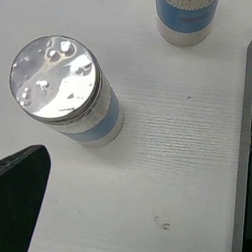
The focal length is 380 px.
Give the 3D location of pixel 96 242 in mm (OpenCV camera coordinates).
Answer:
(-27, 111, 377)

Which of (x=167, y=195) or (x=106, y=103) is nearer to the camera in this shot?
(x=106, y=103)

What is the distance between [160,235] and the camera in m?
0.371

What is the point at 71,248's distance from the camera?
379mm

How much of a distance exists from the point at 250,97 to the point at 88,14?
196 millimetres

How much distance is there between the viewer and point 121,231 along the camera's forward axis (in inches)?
14.80

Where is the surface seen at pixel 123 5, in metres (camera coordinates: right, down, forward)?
(-0.003, -0.131, 0.415)

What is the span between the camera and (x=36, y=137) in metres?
0.401

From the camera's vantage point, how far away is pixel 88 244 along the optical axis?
1.238 feet

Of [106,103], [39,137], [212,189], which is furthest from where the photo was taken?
[39,137]

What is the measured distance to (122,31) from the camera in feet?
1.346

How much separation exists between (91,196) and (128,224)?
45 mm

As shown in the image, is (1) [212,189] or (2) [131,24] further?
(2) [131,24]

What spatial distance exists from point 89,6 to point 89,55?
7.36 inches

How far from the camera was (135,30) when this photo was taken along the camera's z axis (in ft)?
1.342

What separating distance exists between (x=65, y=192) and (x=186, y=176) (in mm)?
119

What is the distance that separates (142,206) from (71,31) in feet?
0.650

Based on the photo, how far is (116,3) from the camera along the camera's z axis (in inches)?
16.39

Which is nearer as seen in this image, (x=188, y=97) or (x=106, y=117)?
(x=106, y=117)

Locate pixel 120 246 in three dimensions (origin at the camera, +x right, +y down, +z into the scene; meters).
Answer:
(-0.004, 0.115, 0.374)

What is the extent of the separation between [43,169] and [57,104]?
0.335 ft

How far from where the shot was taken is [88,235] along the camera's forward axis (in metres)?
0.379

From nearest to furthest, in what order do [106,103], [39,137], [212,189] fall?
[106,103] → [212,189] → [39,137]
